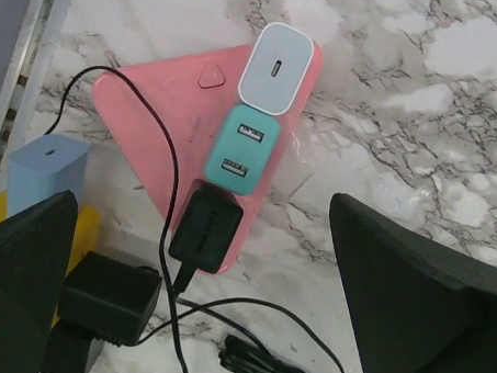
To put the teal plug at x=248, y=135 at the black plug at x=212, y=217, which way in the frame must it move? Answer with up or down. -> down
Horizontally, relative to the light blue plug at x=48, y=166, is the black plug at x=212, y=217 left or right in the picture? -> right
Looking at this shot, is the pink socket block at x=190, y=89 on the left side of the fingertips? -> yes
For the teal plug at x=248, y=135, the stationary target, which direction must the light blue plug at x=48, y=166 be moved horizontally in the image? -> right
